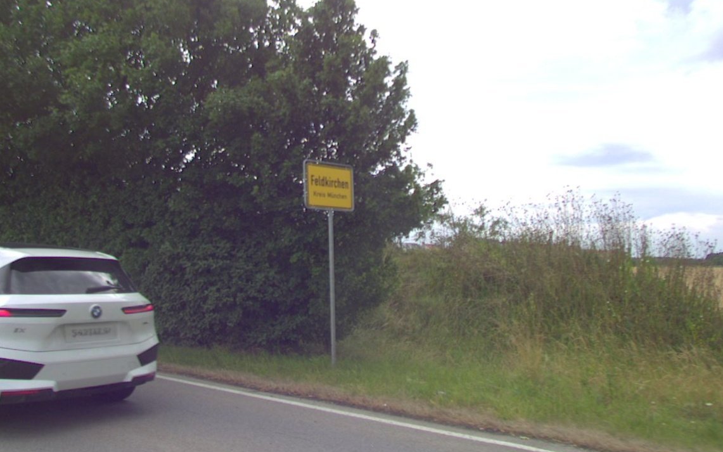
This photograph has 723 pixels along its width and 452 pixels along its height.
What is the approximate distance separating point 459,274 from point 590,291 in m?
3.25

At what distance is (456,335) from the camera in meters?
12.9

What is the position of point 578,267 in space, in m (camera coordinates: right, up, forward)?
(4.31, -0.82, 13.31)

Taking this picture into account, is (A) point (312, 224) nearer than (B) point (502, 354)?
Yes

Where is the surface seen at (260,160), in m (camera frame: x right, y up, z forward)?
(-1.65, 1.04, 10.20)

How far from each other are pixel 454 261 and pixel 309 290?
502 cm

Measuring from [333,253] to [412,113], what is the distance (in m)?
2.53

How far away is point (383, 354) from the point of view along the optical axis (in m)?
12.8

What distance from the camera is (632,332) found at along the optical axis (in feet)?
40.1

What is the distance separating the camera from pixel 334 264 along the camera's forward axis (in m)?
10.6

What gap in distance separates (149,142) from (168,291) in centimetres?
736

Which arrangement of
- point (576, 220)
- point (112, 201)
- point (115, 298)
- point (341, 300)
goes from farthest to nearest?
point (576, 220) > point (112, 201) > point (341, 300) > point (115, 298)

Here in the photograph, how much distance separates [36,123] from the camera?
11582 millimetres

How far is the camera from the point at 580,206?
14.3 m

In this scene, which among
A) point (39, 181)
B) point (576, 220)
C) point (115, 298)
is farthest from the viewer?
point (576, 220)

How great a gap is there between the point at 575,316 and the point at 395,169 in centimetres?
515

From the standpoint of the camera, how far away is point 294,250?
1032 centimetres

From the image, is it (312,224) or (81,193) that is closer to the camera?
(312,224)

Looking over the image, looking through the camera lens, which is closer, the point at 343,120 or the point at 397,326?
the point at 343,120

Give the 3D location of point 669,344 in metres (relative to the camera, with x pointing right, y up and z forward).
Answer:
(5.44, -2.07, 11.98)

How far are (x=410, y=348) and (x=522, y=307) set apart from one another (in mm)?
2441

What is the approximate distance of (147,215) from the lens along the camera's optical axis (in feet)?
36.8

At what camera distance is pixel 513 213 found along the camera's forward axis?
44.8 ft
